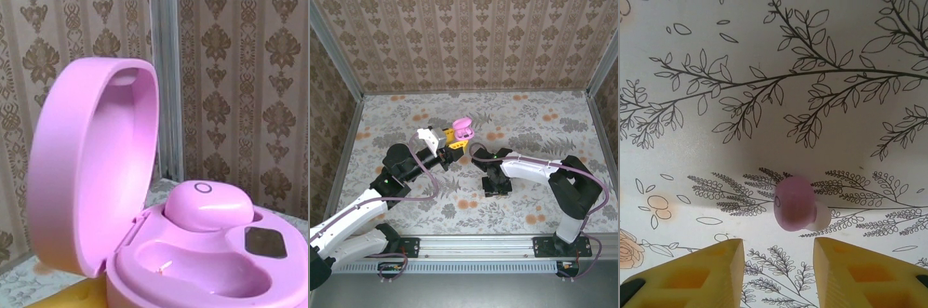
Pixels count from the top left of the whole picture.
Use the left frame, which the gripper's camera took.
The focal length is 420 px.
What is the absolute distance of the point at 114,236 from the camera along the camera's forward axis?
0.091 m

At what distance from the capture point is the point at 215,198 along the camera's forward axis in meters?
0.095

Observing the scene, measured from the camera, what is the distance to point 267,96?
779mm

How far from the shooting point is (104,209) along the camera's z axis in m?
0.094

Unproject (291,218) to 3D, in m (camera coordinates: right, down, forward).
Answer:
(0.252, 0.119, 0.752)

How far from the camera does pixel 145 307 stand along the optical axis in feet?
0.215

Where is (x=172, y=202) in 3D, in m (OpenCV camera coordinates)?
(0.004, 0.011, 0.096)

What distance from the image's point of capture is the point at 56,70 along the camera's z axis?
718 mm

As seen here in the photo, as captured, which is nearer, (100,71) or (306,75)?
(100,71)

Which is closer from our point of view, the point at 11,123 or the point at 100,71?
the point at 100,71

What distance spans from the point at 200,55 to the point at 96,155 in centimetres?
78.9

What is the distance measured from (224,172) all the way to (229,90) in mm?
186

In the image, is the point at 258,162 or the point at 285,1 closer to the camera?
the point at 285,1

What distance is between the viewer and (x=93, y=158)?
0.092 meters

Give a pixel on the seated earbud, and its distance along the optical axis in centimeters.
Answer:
(207, 203), 9.4 centimeters

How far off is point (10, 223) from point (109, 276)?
680 millimetres

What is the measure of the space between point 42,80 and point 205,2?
34.4 cm

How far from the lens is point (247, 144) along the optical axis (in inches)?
33.33
